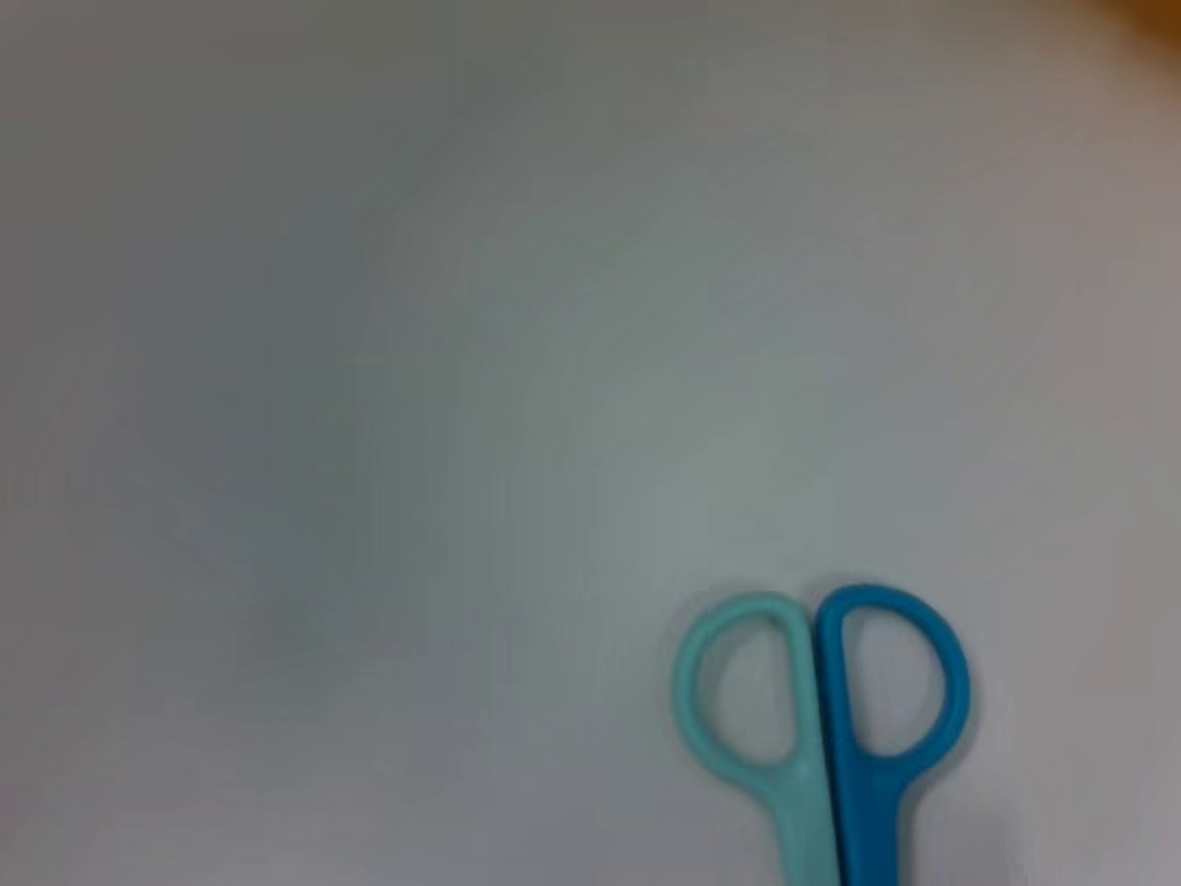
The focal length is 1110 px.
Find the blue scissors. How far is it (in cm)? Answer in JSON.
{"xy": [842, 835], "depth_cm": 19.5}
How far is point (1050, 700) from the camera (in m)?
0.20
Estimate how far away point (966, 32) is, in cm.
22.8
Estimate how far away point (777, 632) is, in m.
0.21
